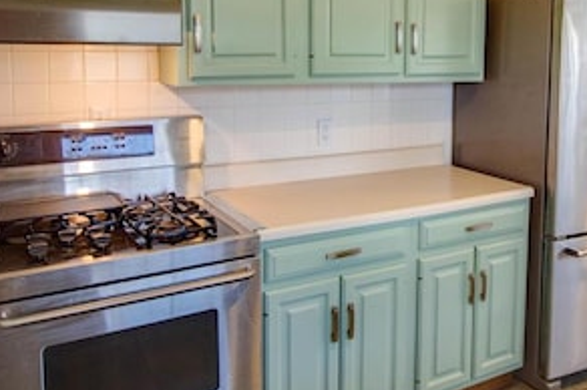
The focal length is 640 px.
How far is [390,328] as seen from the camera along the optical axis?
2.42 metres

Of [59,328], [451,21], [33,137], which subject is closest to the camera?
[59,328]

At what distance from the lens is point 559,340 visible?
8.94ft

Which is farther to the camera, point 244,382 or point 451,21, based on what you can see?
point 451,21

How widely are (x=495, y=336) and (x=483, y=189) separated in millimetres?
633

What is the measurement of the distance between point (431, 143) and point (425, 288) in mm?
902

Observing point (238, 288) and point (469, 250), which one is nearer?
point (238, 288)

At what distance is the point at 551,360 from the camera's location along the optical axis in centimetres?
273

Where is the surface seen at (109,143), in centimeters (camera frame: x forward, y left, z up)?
(230, 62, 19)

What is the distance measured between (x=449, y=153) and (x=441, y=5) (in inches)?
32.6

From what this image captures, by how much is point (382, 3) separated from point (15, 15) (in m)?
1.32

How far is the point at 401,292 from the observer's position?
7.92 feet

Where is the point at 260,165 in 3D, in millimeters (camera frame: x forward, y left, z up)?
(2710, 129, 129)

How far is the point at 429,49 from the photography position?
2.63 metres

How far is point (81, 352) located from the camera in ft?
6.19

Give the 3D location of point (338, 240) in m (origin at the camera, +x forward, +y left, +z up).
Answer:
(2.24, -0.17, -0.15)

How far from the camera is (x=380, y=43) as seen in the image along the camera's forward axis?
251cm

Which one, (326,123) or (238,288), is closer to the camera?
(238,288)

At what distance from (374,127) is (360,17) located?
2.08 feet

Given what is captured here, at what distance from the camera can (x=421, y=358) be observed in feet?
8.24

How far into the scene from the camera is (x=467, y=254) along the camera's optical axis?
2.53m

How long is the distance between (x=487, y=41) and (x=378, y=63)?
652 millimetres

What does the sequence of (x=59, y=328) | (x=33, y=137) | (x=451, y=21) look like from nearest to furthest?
(x=59, y=328) → (x=33, y=137) → (x=451, y=21)
